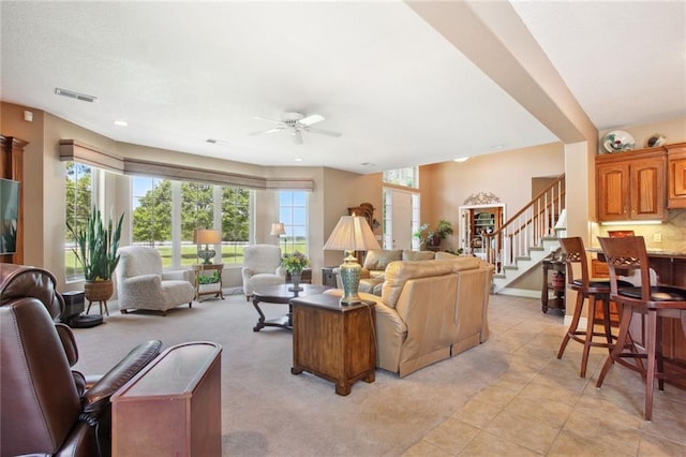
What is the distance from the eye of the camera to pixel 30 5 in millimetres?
2203

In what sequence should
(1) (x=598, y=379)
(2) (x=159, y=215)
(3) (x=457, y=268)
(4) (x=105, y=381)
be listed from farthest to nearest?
(2) (x=159, y=215)
(3) (x=457, y=268)
(1) (x=598, y=379)
(4) (x=105, y=381)

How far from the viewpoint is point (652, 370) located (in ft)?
7.30

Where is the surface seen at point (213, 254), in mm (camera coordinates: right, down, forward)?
(-2240, 455, 6078)

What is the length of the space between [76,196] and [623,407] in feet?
21.1

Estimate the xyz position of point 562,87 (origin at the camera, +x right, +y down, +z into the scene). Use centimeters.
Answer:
(202, -130, 323)

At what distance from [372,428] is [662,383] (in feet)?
7.34

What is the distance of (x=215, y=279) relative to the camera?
20.8ft

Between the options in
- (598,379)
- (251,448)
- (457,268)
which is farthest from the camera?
(457,268)

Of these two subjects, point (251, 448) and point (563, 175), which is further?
point (563, 175)

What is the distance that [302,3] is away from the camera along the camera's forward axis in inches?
84.4

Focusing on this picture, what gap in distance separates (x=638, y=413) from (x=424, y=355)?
142cm

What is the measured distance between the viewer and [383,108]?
393 centimetres

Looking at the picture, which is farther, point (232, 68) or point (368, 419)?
point (232, 68)

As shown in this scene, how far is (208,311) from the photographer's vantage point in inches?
204

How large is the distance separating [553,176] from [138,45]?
8.76 metres

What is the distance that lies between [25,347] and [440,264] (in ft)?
9.14

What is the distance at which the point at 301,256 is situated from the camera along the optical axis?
4.84m

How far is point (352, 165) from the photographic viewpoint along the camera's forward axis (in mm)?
7145

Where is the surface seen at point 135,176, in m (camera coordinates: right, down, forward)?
(-3.35, -0.84, 5.66)

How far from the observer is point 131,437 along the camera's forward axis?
3.62ft

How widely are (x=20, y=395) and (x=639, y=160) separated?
5677 mm

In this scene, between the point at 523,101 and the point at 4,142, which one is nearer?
the point at 523,101
